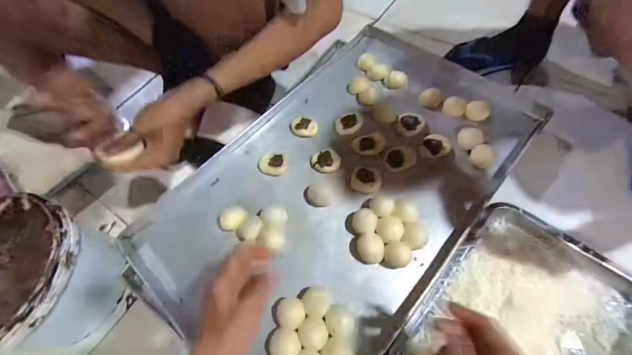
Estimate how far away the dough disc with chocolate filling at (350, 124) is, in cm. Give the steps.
Edges: (334, 124), (362, 124)
Physical span ≈ 5.9 cm
Apparent span = 362 − 334 = 28 px
Focal length ≈ 280 px
Distance from the camera = focal length × physical span ÷ apparent span = 280 × 5.9 ÷ 28 = 59.0 cm
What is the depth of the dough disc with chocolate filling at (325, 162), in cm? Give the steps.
Edges: (310, 161), (341, 161)
Physical span ≈ 6.1 cm
Apparent span = 341 − 310 = 31 px
Distance from the camera = focal length × physical span ÷ apparent span = 280 × 6.1 ÷ 31 = 55.1 cm
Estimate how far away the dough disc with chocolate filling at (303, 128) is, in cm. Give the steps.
Edges: (290, 127), (317, 127)
Physical span ≈ 5.8 cm
Apparent span = 317 − 290 = 27 px
Distance from the camera = focal length × physical span ÷ apparent span = 280 × 5.8 ÷ 27 = 60.1 cm
